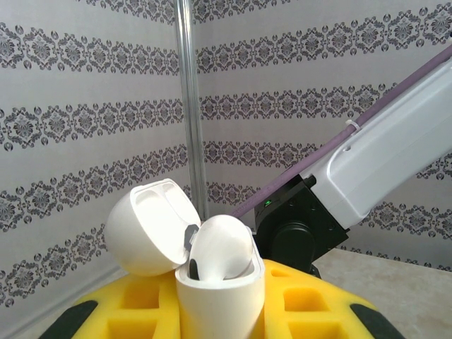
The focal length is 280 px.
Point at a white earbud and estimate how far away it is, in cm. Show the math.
Pixel: (222, 248)
Opposite edges: (191, 247), (252, 247)
Span in pixels = 252 - 191 = 61 px
True span ~ 1.5 cm
Depth = focal length * true span / span in pixels = 280 * 1.5 / 61 = 6.9 cm
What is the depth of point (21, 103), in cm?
47.9
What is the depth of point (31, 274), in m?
0.511
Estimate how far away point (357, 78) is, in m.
0.606
